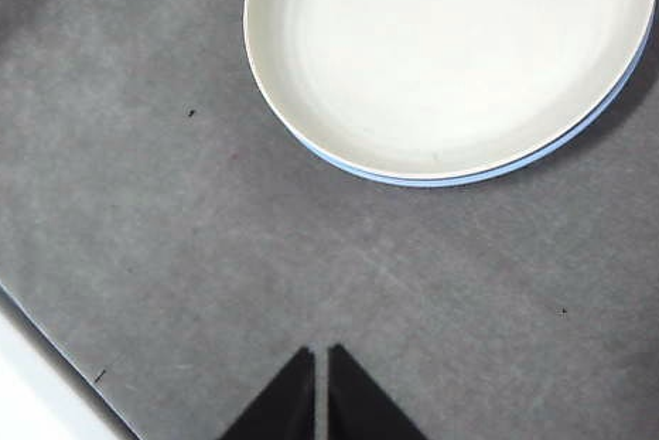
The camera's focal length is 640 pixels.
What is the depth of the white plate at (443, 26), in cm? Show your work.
Actual size ≈ 20.0 cm
Opposite edges: (245, 31), (648, 31)
Size in pixels = 648 - 245 = 403 px
Distance from the camera = focal length * actual size / size in pixels = 640 * 20.0 / 403 = 31.8 cm
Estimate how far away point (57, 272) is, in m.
0.374
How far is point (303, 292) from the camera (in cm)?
32.7
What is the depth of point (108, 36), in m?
0.417
